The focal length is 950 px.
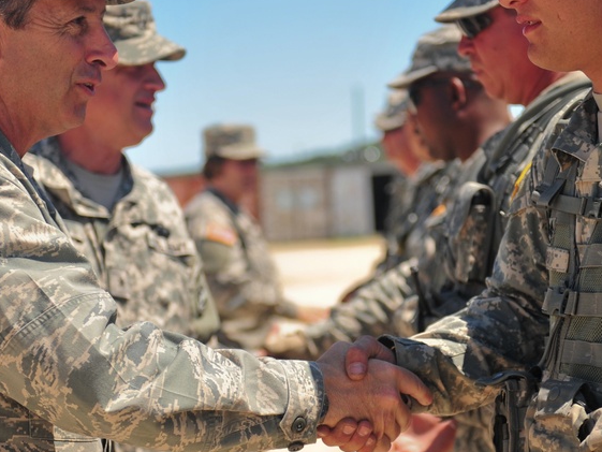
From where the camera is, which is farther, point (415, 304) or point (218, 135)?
point (218, 135)

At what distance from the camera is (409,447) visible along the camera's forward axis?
15.0 feet

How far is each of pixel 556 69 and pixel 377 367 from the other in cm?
114

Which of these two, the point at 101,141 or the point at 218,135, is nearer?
the point at 101,141

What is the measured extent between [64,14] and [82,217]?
1.46 meters

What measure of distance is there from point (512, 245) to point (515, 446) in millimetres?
654

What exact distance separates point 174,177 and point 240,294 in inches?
1003

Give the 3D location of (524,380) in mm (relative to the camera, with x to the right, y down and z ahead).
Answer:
(709, 492, 3063)

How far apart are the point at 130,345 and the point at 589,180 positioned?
4.61 ft

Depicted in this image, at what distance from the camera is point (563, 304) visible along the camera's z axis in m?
2.80

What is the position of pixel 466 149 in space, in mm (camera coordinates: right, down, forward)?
(906, -419, 5255)

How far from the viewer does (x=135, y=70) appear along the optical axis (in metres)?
4.95

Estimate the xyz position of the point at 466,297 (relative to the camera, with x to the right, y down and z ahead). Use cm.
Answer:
(71, 31, 412)

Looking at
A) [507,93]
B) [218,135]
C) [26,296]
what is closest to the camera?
[26,296]

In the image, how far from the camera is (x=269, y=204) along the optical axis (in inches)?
1485

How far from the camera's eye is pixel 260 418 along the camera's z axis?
2.79 meters

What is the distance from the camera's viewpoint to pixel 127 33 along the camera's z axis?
5.04 metres

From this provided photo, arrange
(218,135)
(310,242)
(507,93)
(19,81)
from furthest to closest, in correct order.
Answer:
1. (310,242)
2. (218,135)
3. (507,93)
4. (19,81)

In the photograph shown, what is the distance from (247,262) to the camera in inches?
326

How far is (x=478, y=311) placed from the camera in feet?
10.9

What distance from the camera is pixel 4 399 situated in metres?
2.61

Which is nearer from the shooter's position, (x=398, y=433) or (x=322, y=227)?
(x=398, y=433)

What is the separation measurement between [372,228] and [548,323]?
3589 centimetres
